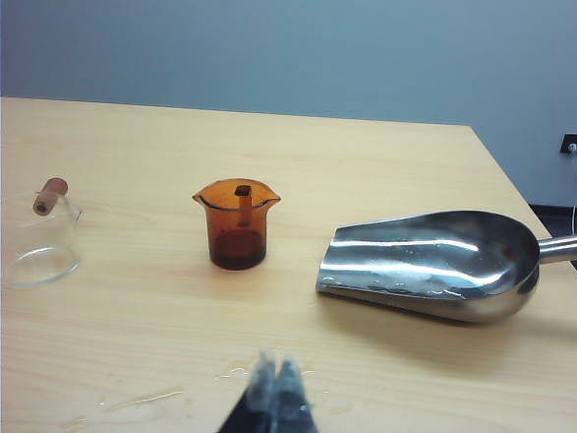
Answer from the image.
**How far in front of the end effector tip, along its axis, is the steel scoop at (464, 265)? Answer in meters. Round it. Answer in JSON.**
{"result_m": 0.22}

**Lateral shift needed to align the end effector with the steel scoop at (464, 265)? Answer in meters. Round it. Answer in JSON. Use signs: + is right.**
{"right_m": 0.12}

